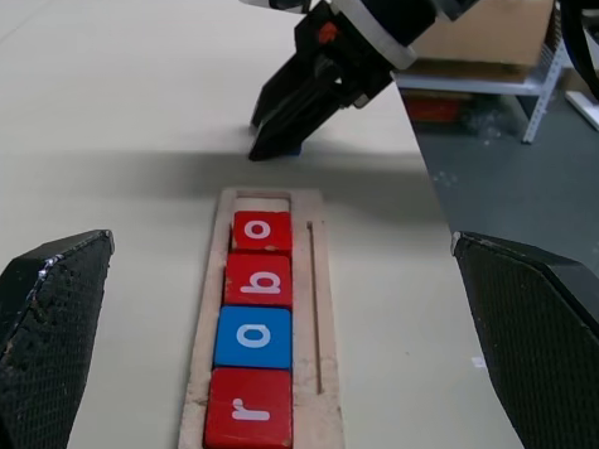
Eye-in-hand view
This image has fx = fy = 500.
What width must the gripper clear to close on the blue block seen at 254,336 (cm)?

~3.1 centimeters.

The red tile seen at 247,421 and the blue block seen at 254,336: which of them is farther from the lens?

The blue block.

